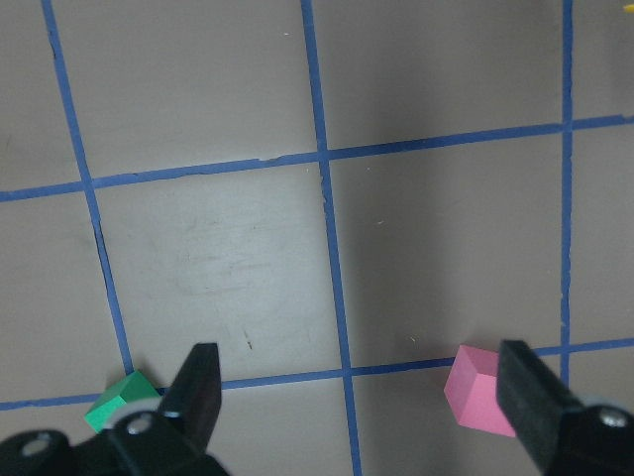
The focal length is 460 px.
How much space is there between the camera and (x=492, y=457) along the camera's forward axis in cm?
53.2

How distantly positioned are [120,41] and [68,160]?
0.410 ft

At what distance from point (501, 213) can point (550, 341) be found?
0.154 meters

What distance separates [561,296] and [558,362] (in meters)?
0.077

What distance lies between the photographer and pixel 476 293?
48.6 centimetres

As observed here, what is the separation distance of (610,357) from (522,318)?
0.111 metres

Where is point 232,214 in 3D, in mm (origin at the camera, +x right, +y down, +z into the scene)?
(-93, -22, 466)

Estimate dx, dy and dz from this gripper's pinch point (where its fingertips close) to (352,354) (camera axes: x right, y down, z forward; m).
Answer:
(0.018, 0.089, 0.343)

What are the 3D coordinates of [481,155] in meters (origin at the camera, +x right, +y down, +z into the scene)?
(0.153, -0.080, 0.453)

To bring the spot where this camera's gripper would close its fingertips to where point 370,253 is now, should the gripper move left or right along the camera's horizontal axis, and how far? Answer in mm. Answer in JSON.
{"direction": "right", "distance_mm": 36}

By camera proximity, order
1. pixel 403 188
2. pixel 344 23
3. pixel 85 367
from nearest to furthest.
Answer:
pixel 344 23
pixel 403 188
pixel 85 367

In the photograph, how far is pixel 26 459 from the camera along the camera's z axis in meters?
0.087

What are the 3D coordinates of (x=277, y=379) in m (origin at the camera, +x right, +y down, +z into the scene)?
(-0.052, 0.157, 0.509)

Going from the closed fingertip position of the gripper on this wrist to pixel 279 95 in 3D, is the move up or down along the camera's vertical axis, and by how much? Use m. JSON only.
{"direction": "up", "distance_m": 0.172}

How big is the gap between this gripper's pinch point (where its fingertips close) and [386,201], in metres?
0.317

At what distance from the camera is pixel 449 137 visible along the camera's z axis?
1.473 feet

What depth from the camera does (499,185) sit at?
1.509ft

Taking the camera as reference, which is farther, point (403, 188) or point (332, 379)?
point (332, 379)

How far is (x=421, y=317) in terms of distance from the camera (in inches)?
19.38

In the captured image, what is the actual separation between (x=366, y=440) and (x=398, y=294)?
0.179m

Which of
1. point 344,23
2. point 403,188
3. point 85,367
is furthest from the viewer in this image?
point 85,367

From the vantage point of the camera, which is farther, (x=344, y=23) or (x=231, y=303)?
(x=231, y=303)

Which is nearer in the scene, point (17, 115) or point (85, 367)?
point (17, 115)

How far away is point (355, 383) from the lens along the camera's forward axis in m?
0.510

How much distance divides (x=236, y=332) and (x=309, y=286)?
95 mm

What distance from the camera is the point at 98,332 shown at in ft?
1.626

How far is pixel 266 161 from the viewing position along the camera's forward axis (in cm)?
45.4
